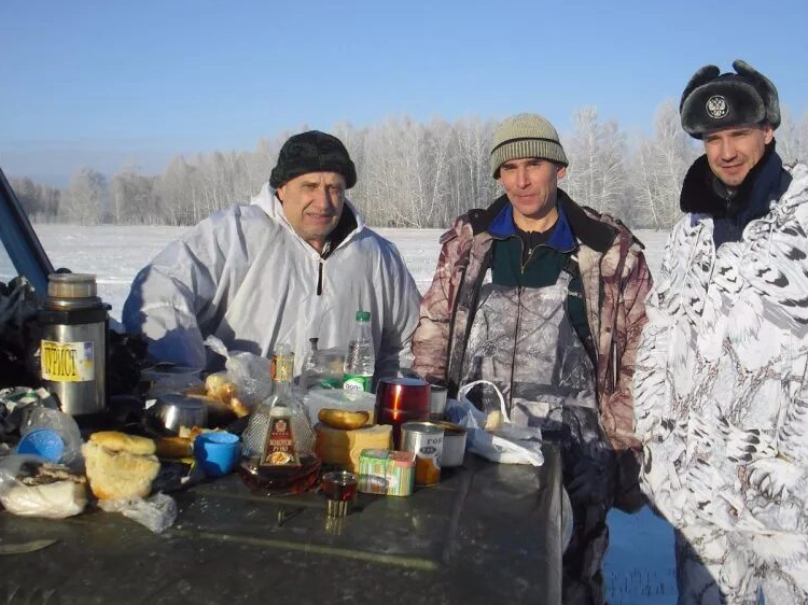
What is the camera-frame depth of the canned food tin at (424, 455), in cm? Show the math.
Opposite edges: (422, 421), (422, 486)
Physical size across the line of sight ≈ 18.7 cm
Size in pixels = 486 − 421 = 65 px
Focal length ≈ 800 px
Depth = focal length × physical size / size in pixels = 800 × 18.7 / 65 = 230.2 cm
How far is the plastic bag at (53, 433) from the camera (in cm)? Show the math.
Opposite edges: (20, 425), (83, 443)
Physical size across the line of sight ≈ 17.5 cm
Size in pixels = √((83 − 20)² + (443 − 425)²) = 66 px
Depth = focal length × physical size / size in pixels = 800 × 17.5 / 66 = 212.1 cm
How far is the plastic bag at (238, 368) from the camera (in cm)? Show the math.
Opposite edges: (204, 343), (271, 371)
Physical size across the line of sight ≈ 26.4 cm
Size in pixels = √((271 − 204)² + (371 − 343)²) = 73 px
Depth = focal length × physical size / size in pixels = 800 × 26.4 / 73 = 289.3 cm
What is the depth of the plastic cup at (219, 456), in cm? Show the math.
Opposite edges: (194, 451), (240, 451)
Physical size across the line of sight ≈ 13.0 cm
Size in pixels = 240 − 194 = 46 px
Depth = focal length × physical size / size in pixels = 800 × 13.0 / 46 = 226.1 cm
